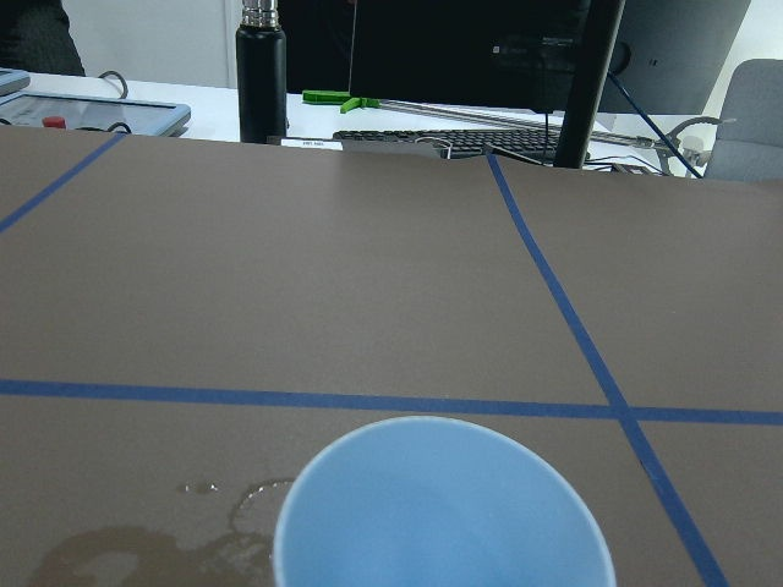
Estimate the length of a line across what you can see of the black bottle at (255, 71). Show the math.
Real span ≈ 6.6 cm
Opposite edges: (237, 71), (285, 71)
Apparent span = 285 − 237 = 48 px
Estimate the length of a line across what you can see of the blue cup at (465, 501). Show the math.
Real span ≈ 7.3 cm
Opposite edges: (285, 501), (582, 501)
Apparent span = 582 − 285 = 297 px
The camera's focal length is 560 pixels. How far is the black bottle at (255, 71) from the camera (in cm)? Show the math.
Depth = focal length × real span ÷ apparent span = 560 × 6.6 ÷ 48 = 77.0 cm
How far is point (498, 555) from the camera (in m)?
0.163
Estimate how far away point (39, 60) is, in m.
1.310
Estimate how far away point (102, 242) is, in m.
0.399
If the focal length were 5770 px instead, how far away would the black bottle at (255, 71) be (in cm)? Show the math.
Depth = focal length × real span ÷ apparent span = 5770 × 6.6 ÷ 48 = 793.4 cm
